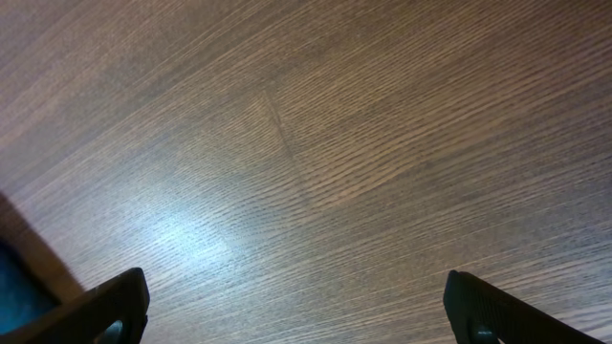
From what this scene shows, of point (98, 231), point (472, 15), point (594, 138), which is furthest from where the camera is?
point (98, 231)

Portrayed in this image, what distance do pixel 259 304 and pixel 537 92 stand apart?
0.749 ft

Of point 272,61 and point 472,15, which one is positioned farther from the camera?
point 272,61

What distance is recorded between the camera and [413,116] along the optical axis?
0.657 ft

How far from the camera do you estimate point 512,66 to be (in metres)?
0.184

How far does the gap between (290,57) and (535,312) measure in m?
0.207

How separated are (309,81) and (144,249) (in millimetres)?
196

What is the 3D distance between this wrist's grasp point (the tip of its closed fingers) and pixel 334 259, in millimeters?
123

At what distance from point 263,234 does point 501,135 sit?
0.556 ft

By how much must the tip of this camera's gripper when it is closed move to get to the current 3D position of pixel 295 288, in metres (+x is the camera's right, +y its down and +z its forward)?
(-0.005, 0.049, 0.126)

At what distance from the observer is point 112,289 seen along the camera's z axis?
0.077 meters

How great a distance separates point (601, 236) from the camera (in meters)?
0.168

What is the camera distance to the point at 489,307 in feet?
0.245

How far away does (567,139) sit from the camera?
17.4cm

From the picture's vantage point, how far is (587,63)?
173 millimetres

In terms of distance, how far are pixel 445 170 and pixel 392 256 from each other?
0.064 metres

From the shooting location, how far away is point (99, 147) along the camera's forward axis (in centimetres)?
28.4

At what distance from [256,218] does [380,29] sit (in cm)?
15.9

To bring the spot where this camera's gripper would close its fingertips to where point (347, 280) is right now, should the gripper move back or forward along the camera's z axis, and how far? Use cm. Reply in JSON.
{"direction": "forward", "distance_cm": 11.5}

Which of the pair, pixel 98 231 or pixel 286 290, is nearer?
pixel 286 290

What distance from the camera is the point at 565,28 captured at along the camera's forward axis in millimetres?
176

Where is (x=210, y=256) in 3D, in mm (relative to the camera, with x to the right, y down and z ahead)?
(-72, 67, 243)

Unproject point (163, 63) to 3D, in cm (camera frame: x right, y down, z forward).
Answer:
(-11.9, -9.2, 26.4)

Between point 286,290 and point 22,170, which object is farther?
point 22,170

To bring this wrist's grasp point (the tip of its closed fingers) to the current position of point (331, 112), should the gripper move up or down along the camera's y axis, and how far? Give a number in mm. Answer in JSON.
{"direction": "up", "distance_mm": 76}

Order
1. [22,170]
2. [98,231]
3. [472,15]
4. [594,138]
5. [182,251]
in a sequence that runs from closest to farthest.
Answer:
[594,138]
[472,15]
[182,251]
[98,231]
[22,170]

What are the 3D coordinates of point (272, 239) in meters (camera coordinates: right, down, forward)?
(-0.023, 0.050, 0.228)
